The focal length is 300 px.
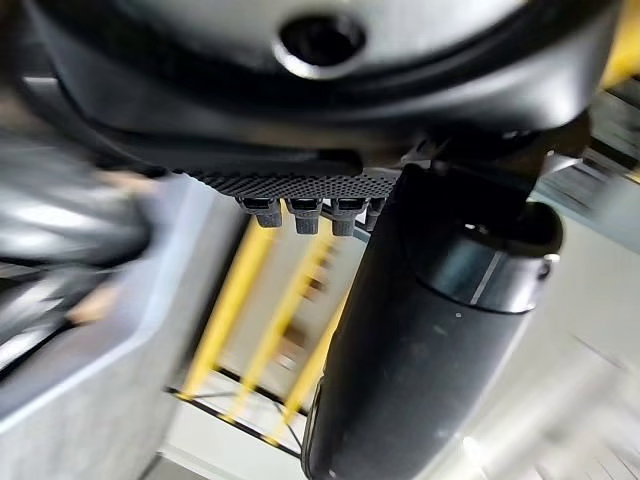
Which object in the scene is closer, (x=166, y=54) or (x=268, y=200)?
(x=166, y=54)

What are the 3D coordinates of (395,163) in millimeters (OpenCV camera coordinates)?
(13, -18, 62)

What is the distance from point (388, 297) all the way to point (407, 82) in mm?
36

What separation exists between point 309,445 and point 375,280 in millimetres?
57

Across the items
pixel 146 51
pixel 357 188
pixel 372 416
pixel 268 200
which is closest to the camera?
pixel 146 51

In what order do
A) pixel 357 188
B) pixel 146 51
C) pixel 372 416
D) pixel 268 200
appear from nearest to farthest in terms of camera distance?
pixel 146 51 → pixel 372 416 → pixel 357 188 → pixel 268 200

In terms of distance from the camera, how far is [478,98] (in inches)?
1.79

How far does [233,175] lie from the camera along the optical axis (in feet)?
0.259

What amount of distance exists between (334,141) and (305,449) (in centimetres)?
8.6

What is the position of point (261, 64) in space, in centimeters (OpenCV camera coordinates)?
(-1.1, -2.9, 4.7)

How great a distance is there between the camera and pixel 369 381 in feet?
0.209

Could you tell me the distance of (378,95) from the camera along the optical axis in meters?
0.048

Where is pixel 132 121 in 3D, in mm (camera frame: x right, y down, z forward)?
(-36, -23, 55)

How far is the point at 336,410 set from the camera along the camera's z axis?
71 millimetres

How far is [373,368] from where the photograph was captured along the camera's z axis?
0.063m

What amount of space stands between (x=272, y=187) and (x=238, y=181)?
0.047ft

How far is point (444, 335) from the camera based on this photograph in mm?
56

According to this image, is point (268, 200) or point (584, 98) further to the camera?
point (268, 200)

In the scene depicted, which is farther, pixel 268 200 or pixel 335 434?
pixel 268 200

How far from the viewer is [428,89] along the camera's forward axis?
46 mm

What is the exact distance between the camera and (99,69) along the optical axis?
0.046m

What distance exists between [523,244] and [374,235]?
2.6cm

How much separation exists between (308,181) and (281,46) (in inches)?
2.14
